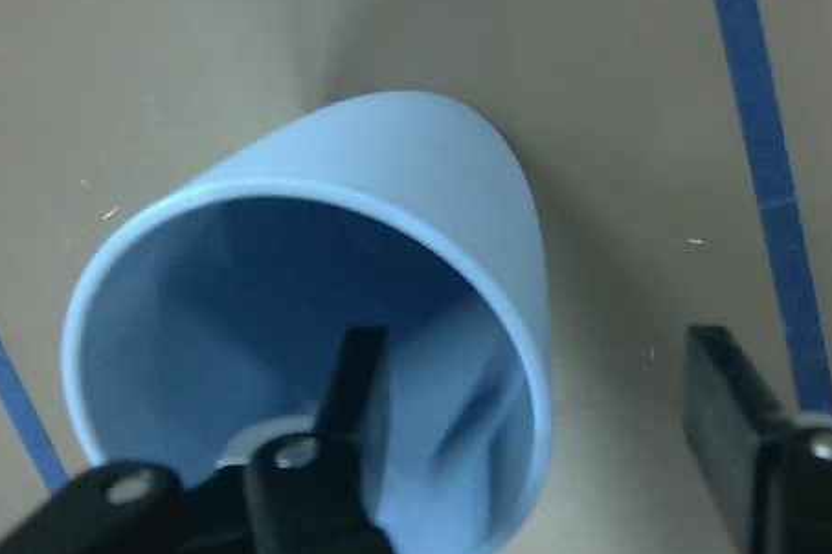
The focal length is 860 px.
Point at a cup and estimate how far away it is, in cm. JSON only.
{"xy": [382, 211], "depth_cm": 12.3}
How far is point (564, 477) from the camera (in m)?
0.257
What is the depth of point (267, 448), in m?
0.108
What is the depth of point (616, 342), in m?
0.241
